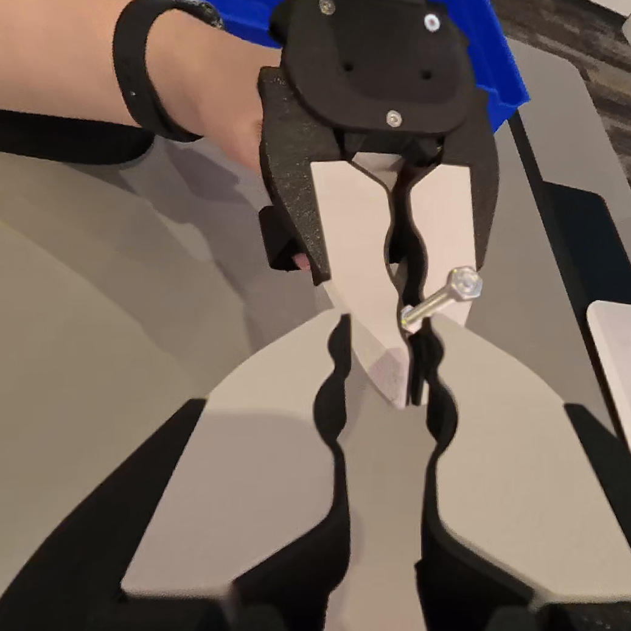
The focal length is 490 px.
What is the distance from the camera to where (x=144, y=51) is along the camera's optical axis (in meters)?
0.270

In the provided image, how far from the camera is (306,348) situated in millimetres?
110

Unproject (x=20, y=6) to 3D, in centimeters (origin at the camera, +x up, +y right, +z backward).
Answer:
(15.5, -14.6, -29.5)

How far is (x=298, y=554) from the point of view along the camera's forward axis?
65 mm

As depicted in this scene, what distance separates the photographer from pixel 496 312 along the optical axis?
0.428 meters

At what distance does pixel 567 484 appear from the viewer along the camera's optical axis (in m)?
0.070

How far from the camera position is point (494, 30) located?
18.42 inches

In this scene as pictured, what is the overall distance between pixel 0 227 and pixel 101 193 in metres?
0.065

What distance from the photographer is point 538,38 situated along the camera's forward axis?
2.491m

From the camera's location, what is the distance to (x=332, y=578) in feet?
0.235

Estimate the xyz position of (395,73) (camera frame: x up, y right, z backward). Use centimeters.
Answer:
(8.5, 3.1, -18.1)

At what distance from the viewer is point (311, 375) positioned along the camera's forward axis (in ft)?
0.331

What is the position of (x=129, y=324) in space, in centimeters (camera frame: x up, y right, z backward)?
(-0.9, -11.3, -33.4)
